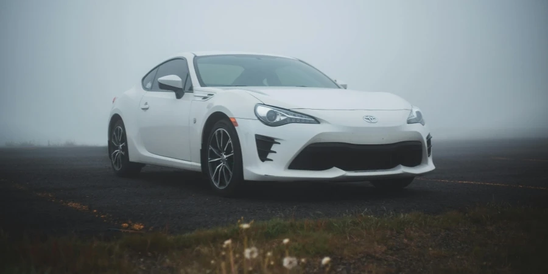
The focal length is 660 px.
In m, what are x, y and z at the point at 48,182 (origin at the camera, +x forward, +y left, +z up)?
(7.72, 2.63, -0.54)

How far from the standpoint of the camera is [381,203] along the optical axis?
19.2 feet

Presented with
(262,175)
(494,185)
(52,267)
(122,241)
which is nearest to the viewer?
(52,267)

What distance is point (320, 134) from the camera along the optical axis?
5688 millimetres

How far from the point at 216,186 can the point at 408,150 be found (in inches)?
72.2

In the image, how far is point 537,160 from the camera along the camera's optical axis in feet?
36.8

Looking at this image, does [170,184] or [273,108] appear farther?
[170,184]

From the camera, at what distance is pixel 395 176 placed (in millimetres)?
6129

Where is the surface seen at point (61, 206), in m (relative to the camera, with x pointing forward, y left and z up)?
(5.75, 1.84, -0.60)

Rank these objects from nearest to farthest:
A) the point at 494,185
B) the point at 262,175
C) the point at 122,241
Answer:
the point at 122,241 < the point at 262,175 < the point at 494,185

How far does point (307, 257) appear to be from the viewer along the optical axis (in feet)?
11.8

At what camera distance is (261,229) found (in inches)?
164

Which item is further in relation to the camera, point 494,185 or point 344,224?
point 494,185

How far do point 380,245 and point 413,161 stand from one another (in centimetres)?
252

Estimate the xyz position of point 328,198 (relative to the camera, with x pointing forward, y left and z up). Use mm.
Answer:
(6277, -516, -580)

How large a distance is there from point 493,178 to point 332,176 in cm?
316

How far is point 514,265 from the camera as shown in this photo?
3.47 meters

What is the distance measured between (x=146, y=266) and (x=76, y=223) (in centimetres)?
155

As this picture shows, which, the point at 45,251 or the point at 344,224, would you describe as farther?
the point at 344,224

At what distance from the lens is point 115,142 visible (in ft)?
28.3

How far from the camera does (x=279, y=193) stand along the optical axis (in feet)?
21.8

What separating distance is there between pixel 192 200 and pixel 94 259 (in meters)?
2.68

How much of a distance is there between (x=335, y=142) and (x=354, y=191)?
1328 mm
